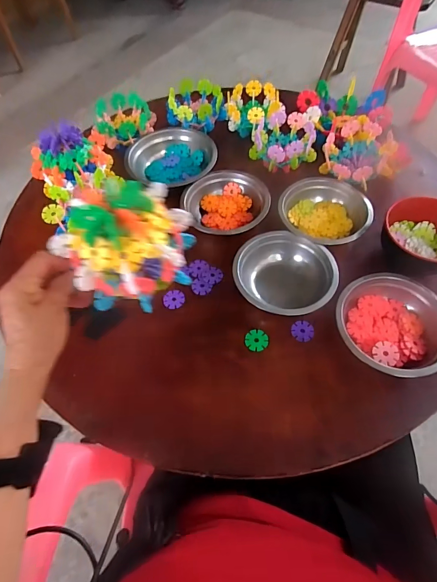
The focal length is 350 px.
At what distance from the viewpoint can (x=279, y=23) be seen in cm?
203.7

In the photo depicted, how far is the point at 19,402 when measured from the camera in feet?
0.989

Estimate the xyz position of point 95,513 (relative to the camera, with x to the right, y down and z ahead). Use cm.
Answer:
(-28.6, 52.1, 81.4)

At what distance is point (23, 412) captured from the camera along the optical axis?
304 mm

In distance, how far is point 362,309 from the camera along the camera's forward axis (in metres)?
0.480

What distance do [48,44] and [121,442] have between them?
219.6 cm

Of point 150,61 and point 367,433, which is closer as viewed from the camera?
point 367,433

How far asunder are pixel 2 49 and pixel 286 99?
75.86 inches

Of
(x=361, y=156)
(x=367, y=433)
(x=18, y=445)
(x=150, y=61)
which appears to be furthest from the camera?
(x=150, y=61)

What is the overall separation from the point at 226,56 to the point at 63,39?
0.890 m

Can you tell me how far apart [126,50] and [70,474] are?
6.972ft

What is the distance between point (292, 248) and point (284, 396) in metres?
0.206

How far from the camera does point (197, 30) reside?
1989 mm

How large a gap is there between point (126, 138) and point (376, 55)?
59.83 inches

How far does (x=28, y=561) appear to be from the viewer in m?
0.345

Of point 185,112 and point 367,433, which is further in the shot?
point 185,112

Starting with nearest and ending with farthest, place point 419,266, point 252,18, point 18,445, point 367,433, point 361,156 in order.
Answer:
point 18,445, point 367,433, point 419,266, point 361,156, point 252,18

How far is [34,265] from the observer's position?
32.1 cm

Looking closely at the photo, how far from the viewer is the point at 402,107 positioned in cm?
150.3

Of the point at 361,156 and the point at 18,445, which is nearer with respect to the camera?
the point at 18,445

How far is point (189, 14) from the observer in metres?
2.040

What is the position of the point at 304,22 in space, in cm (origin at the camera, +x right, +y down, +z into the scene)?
(50.5, -157.5, 204.2)

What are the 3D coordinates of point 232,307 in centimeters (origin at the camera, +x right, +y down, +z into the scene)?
(2.1, 2.4, 51.8)
